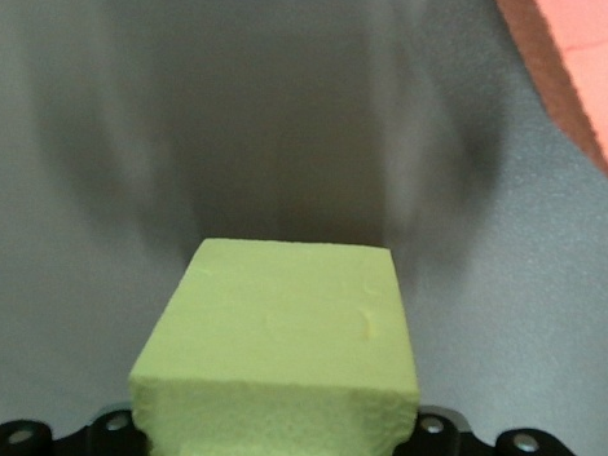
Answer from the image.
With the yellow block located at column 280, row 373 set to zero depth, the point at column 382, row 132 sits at four centimetres.
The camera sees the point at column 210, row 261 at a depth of fourteen centimetres.
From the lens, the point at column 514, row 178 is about fourteen centimetres away.
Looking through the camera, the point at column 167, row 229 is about eighteen centimetres away.
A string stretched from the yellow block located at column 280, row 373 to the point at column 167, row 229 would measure nine centimetres.
